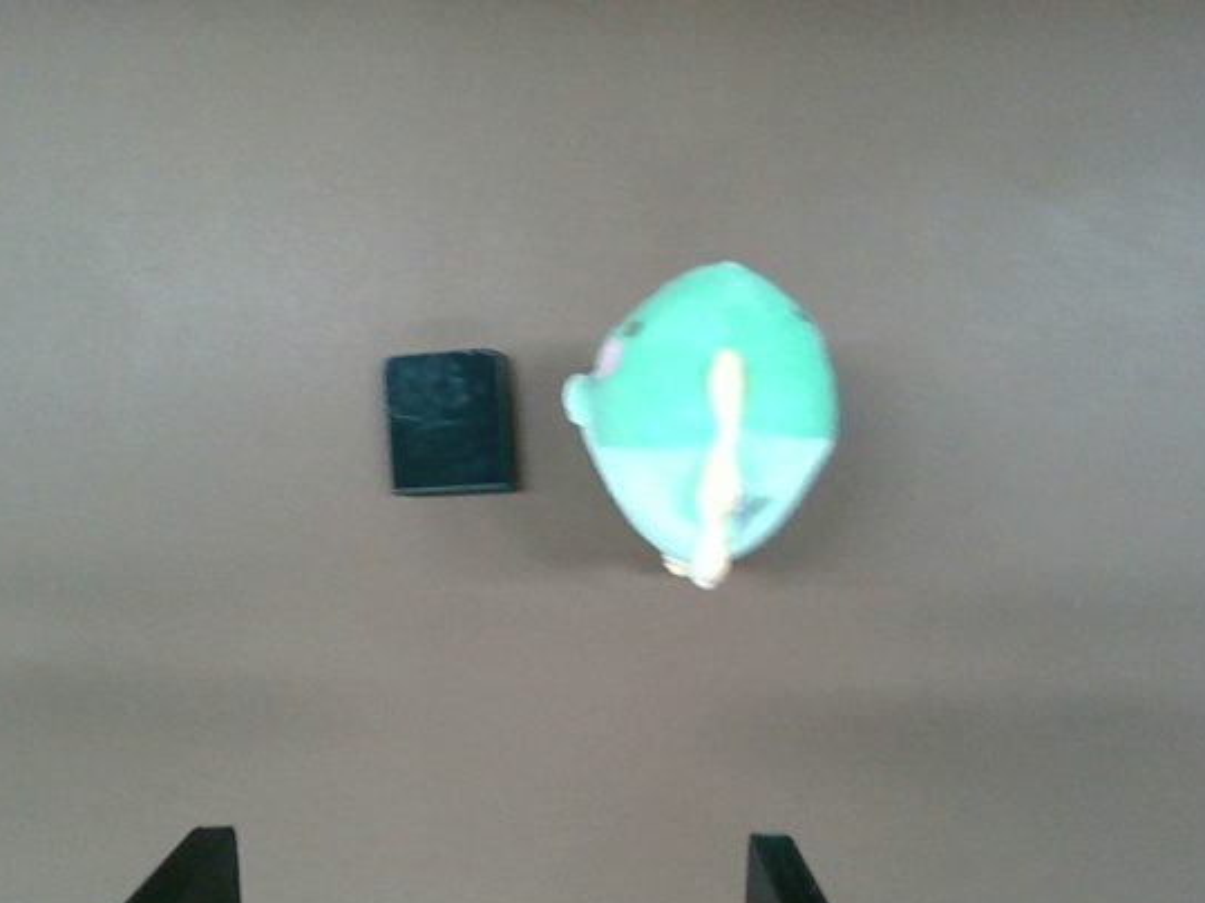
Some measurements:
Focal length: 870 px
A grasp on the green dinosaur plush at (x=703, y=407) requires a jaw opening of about 11.0cm.
